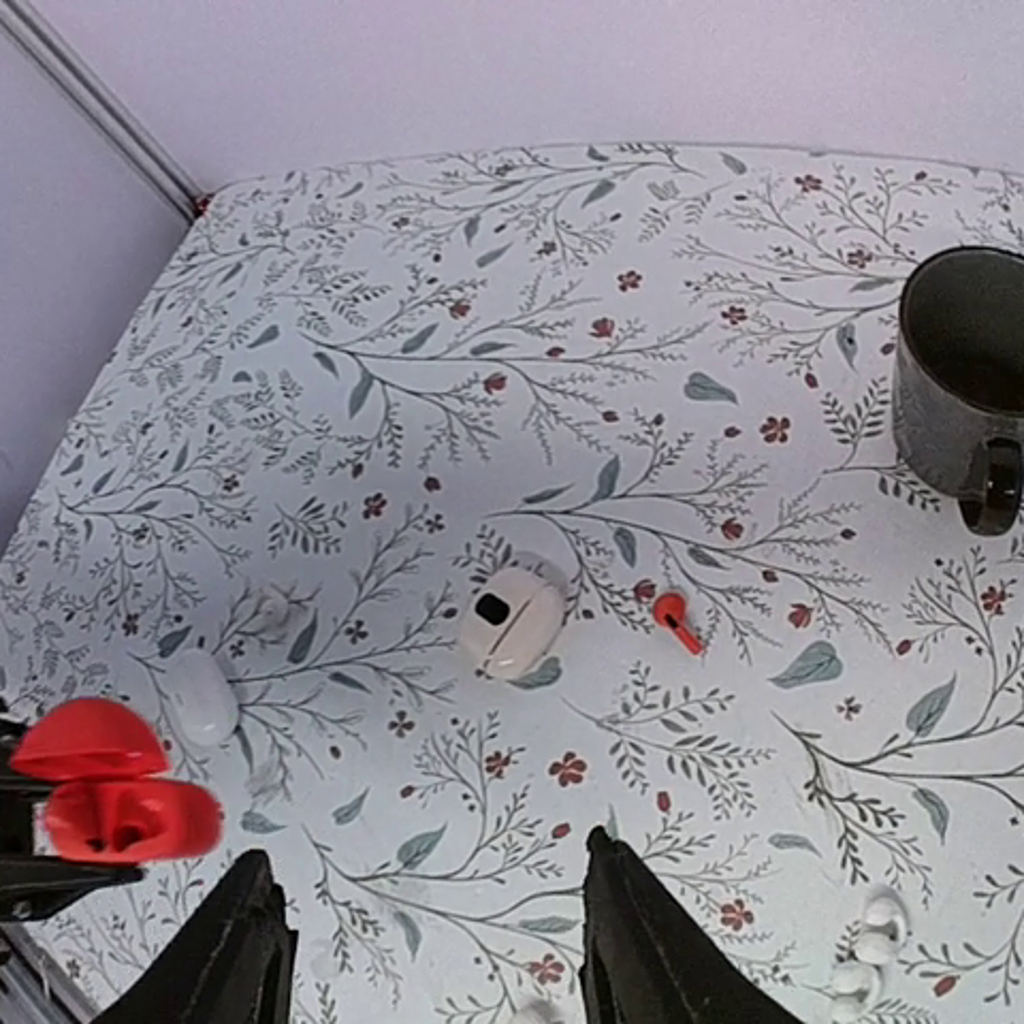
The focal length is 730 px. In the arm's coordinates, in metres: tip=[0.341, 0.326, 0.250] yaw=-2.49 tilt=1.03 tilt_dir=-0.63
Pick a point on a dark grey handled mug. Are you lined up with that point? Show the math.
Dark grey handled mug: pixel (997, 346)
Spot straight below the gripper: (668, 869)
Offset right in the image ≈ 0.211 m
Offset up in the image ≈ 0.194 m
Image right, in the arm's axes = (cos(yaw), sin(yaw)) = (cos(-2.49), sin(-2.49)) = (-0.795, -0.606)
Image up, in the arm's axes = (-sin(yaw), cos(yaw)) = (0.606, -0.795)
Move = offset right × image right + offset up × image up = 0.211 × (-0.795, -0.606) + 0.194 × (0.606, -0.795) = (-0.050, -0.282) m
Target = tip + move = (0.341, 0.326) + (-0.050, -0.282) = (0.291, 0.044) m
Distance to move = √((-0.050)² + (-0.282)²) = 0.286 m
Lined up (within 0.02 m)? 0.286 ≥ 0.02, so no
